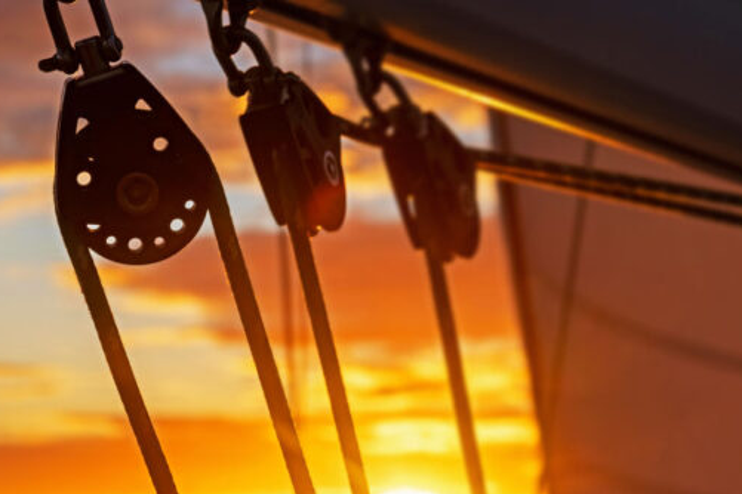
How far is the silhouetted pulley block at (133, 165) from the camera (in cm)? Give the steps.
Edge pixels: (128, 63), (128, 265)
Actual size ≈ 8.2 cm
Size in the image = 265 - 63 = 202 px
Focal length ≈ 2920 px
Depth = focal length * actual size / size in the image = 2920 * 8.2 / 202 = 118.5 cm
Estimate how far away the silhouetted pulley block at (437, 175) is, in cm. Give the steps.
Edge pixels: (412, 106), (458, 258)
Actual size ≈ 8.2 cm
Size in the image = sqrt((458 - 412)^2 + (258 - 106)^2) = 159 px
Depth = focal length * actual size / size in the image = 2920 * 8.2 / 159 = 150.6 cm
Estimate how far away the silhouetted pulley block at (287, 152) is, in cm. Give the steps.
Edge pixels: (260, 68), (316, 234)
Actual size ≈ 7.5 cm
Size in the image = sqrt((316 - 260)^2 + (234 - 68)^2) = 175 px
Depth = focal length * actual size / size in the image = 2920 * 7.5 / 175 = 125.1 cm
